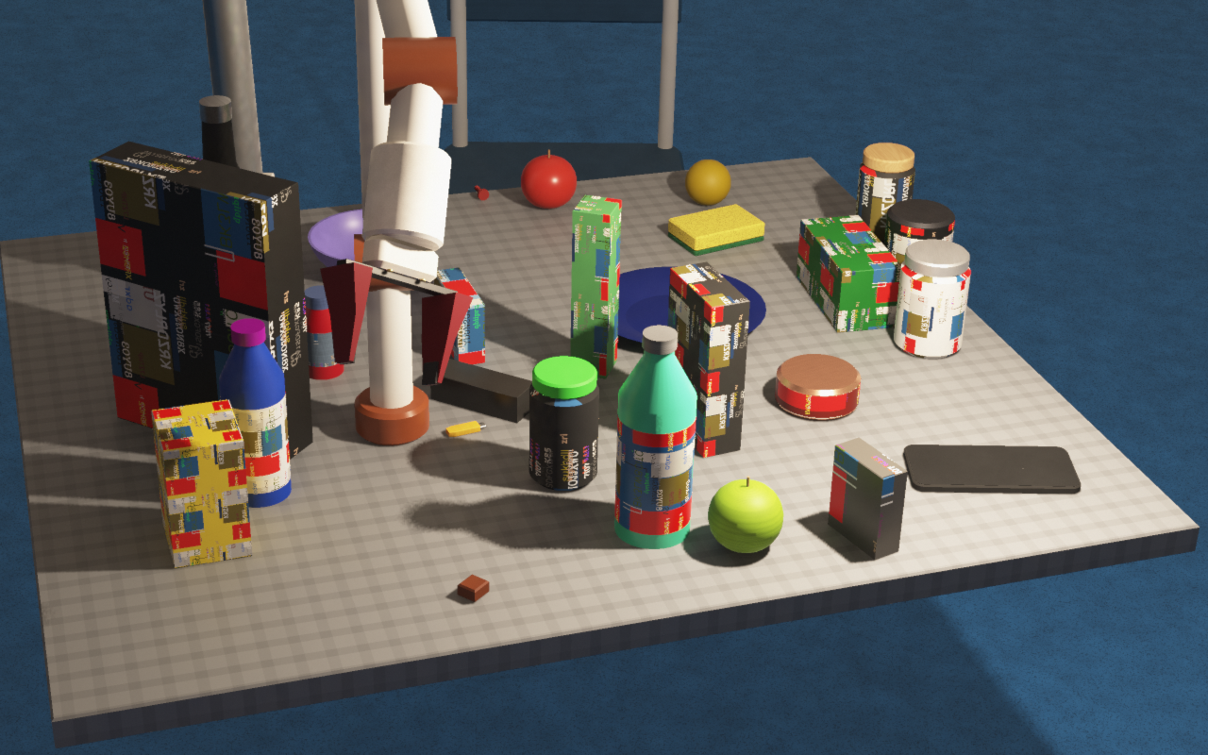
**I'm trying to figure out if the box seen at <202, 483> or the ball seen at <708, 182> is closer to the camera. Which? Format: JSON**
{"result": "box"}

**Checking: how far is the can seen at <817, 387> from my camera right now? In metres, please. Format: JSON**
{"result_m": 1.95}

**Kindly provide the distance between the ball seen at <708, 182> and the point at <674, 480>. In metres, please. Format: JSON**
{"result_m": 0.74}

**Need depth of the point at <313, 264> from the camera. In metres, please. Format: JSON**
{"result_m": 2.25}

**Camera distance of the point at <414, 204>? In metres, please. Format: JSON**
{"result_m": 1.56}

**Which is at less depth: the point at <299, 310> or the point at <460, 110>? Format: JSON**
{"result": "point at <299, 310>"}

**Tell me the distance from the viewpoint to the point at <202, 363>. In metres, please. Format: JSON**
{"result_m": 1.85}

